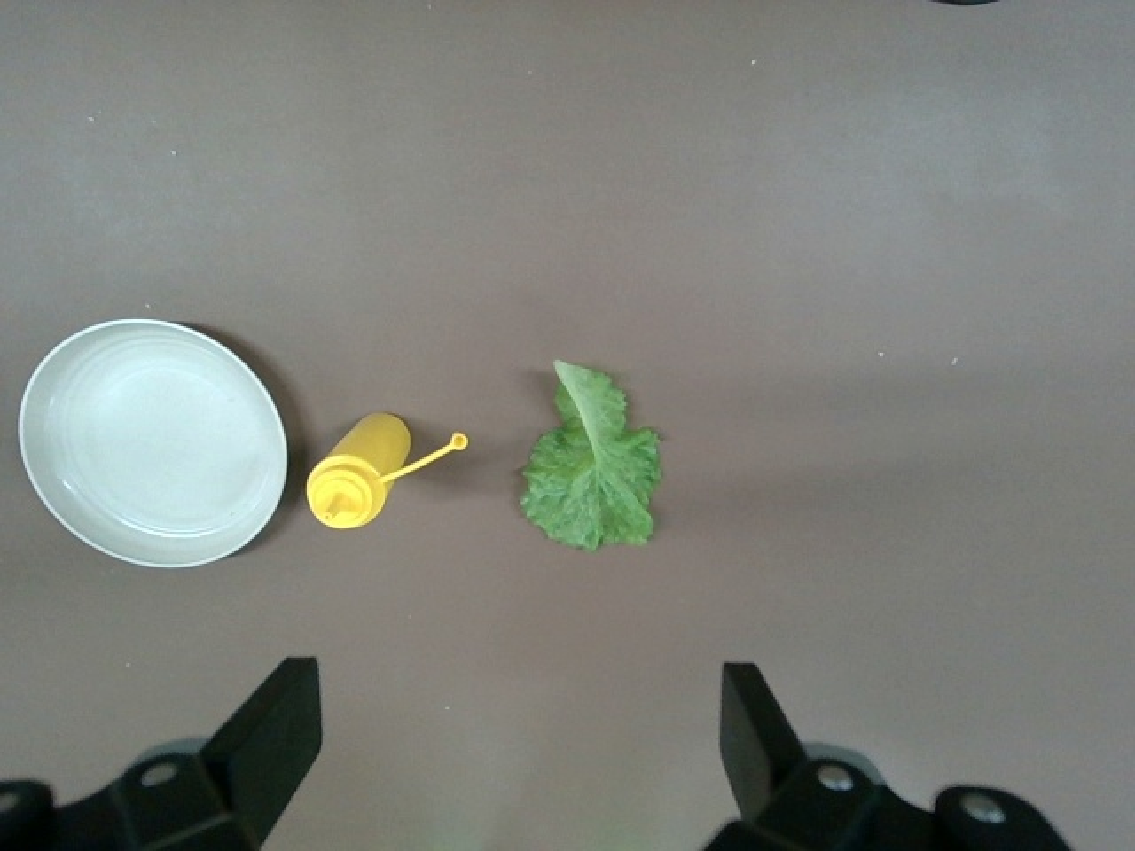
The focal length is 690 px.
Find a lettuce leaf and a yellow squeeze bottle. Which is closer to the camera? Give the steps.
Lettuce leaf: at (593, 470), depth ≈ 55.0 cm
Yellow squeeze bottle: at (352, 479), depth ≈ 41.1 cm
Compare the depths: 41.1 < 55.0
Closer to the camera: yellow squeeze bottle
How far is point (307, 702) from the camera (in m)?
0.14
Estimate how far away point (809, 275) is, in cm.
54.5
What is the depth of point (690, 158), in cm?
51.9
